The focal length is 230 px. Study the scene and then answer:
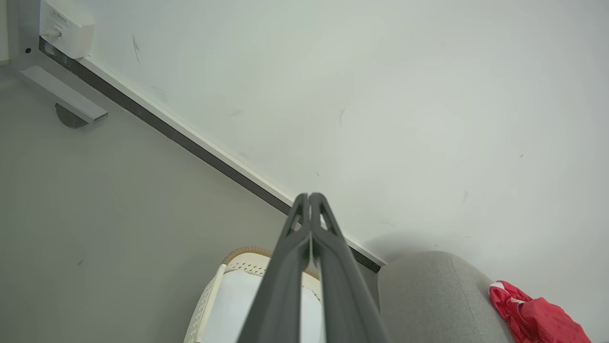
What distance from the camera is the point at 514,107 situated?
506mm

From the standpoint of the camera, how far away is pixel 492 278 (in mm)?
861

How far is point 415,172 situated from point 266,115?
430 mm

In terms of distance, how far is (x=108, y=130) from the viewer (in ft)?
1.852

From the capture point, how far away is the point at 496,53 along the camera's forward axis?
1.485 feet

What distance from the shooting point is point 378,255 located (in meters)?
0.872

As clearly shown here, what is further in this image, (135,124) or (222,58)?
(135,124)

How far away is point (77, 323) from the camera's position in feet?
1.131

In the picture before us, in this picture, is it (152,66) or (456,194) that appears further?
(456,194)

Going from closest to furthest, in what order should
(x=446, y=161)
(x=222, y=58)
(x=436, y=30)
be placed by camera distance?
(x=436, y=30) < (x=222, y=58) < (x=446, y=161)

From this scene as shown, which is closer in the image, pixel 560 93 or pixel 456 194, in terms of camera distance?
pixel 560 93

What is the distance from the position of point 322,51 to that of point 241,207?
46.9 centimetres

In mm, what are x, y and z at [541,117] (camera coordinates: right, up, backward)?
(543, 147, -507)

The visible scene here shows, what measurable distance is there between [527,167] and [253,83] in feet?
2.403

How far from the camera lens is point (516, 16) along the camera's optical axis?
411 millimetres

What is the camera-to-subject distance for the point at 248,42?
502 mm

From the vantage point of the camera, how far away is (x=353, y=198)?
72.6cm

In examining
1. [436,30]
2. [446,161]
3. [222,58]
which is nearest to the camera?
[436,30]

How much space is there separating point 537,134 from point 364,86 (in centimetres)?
43.4

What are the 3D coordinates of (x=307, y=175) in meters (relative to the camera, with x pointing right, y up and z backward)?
(0.007, 0.018, -0.695)

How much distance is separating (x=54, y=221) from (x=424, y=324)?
789 mm

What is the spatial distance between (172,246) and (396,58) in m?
0.631

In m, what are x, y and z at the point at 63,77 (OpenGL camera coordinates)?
(-0.610, 0.262, -0.549)
